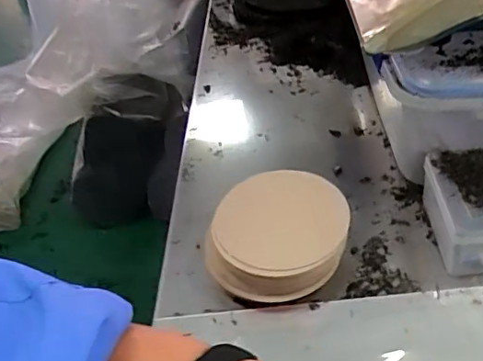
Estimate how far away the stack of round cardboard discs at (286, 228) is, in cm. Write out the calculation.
Opposite edges: (204, 237), (347, 237)
True span ≈ 15.2 cm
Span in the image = 347 − 204 = 143 px
Focal length ≈ 530 px
Distance from the camera = focal length × true span ÷ span in the image = 530 × 15.2 ÷ 143 = 56.3 cm
